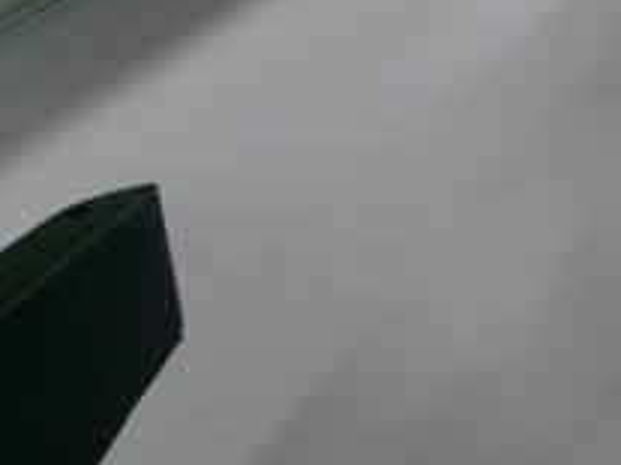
Q: What depth would a depth sensor at the camera report for point <400, 382>?
A: Around 13.6 centimetres
Q: Ranking point <37, 28> and point <55, 169> by distance from the camera, which comes out farther?
A: Point <37, 28>
Q: Who's closer to the camera, point <22, 319> or point <109, 460>?
A: Point <22, 319>
Q: Which has the larger distance to the camera, point <205, 34> or point <229, 277>?
A: Point <205, 34>
